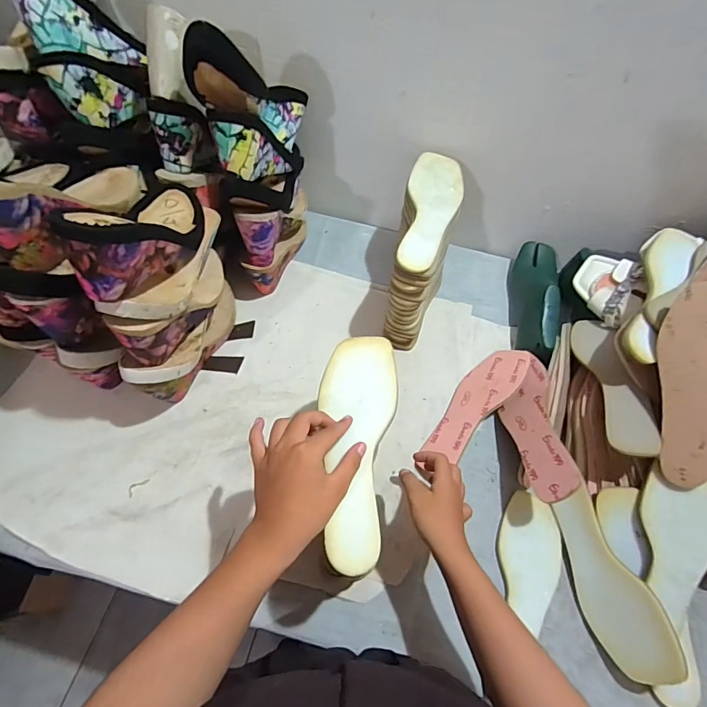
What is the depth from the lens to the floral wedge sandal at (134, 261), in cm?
47.8
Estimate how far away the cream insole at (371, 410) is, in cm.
42.1
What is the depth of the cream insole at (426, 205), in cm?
61.0
